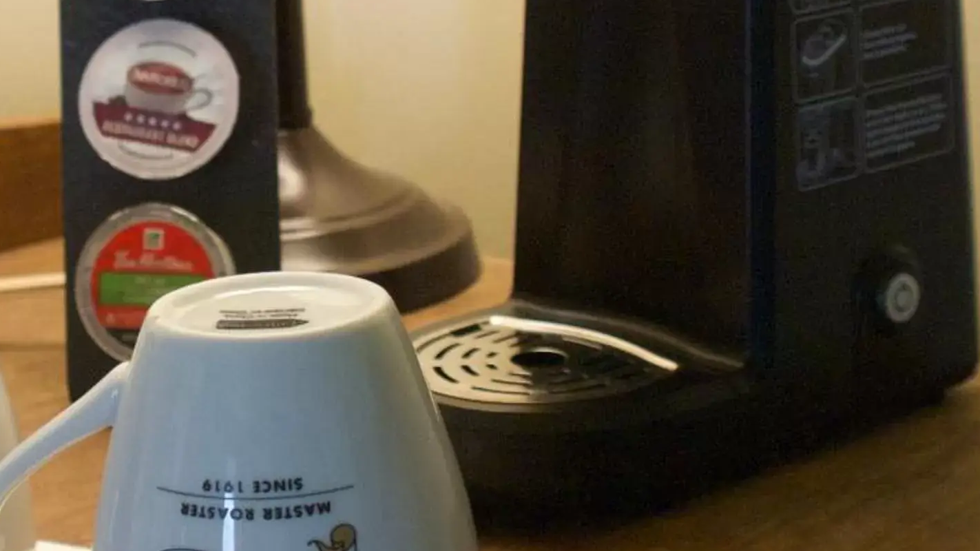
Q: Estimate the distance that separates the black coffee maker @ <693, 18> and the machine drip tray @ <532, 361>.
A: 0.11 m
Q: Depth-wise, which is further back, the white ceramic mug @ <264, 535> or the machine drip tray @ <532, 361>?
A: the machine drip tray
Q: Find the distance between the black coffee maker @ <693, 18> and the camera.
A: 0.92 m
